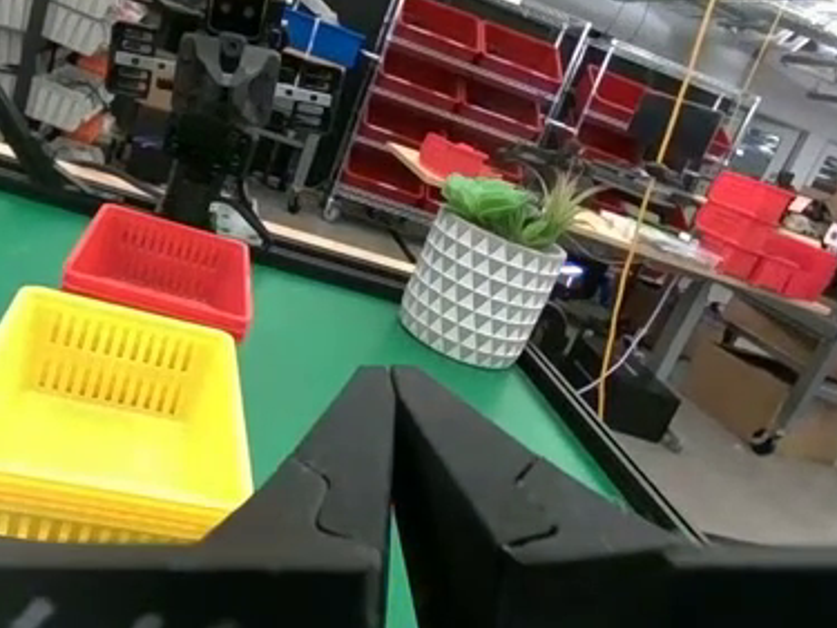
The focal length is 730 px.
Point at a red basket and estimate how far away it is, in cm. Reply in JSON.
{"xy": [438, 27], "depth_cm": 382.1}
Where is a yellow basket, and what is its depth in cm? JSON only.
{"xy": [92, 436], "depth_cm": 35.7}
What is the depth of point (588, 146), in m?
3.813
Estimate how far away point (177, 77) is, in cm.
54.9
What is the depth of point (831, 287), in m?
2.820
